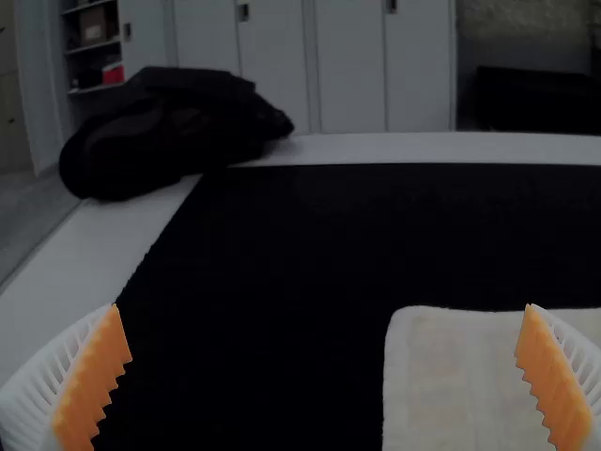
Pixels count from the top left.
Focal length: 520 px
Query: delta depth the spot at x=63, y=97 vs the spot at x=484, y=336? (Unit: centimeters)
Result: Roughly 308 cm.
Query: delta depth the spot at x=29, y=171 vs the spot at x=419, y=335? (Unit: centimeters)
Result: Roughly 298 cm.
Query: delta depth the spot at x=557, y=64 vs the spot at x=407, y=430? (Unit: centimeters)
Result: Roughly 330 cm.
